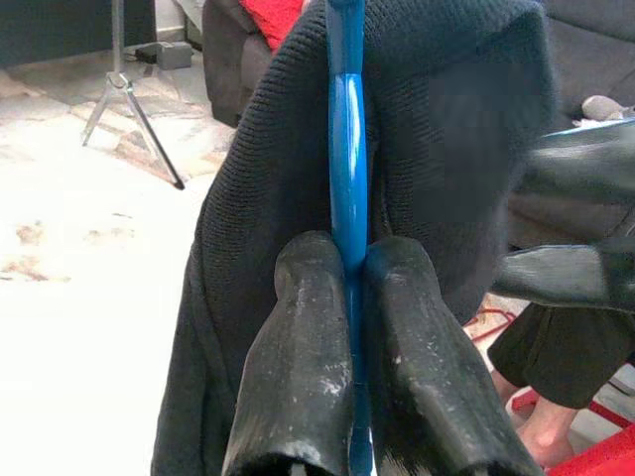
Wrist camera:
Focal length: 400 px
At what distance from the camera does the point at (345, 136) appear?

86 mm

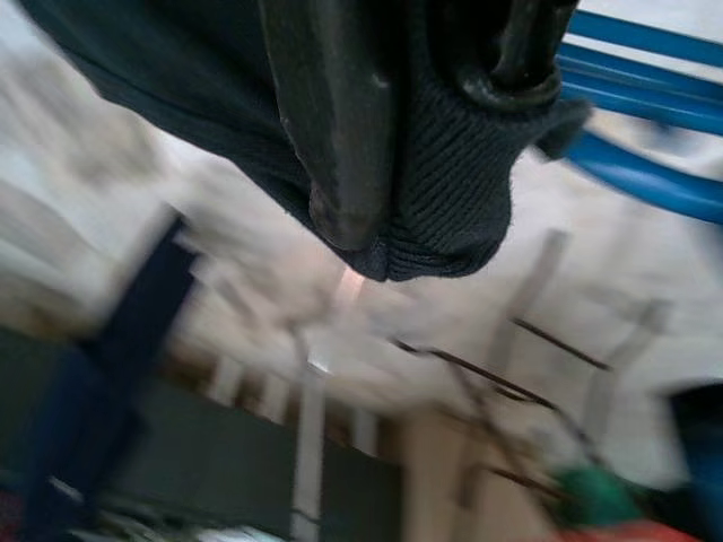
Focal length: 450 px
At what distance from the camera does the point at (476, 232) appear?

75 mm

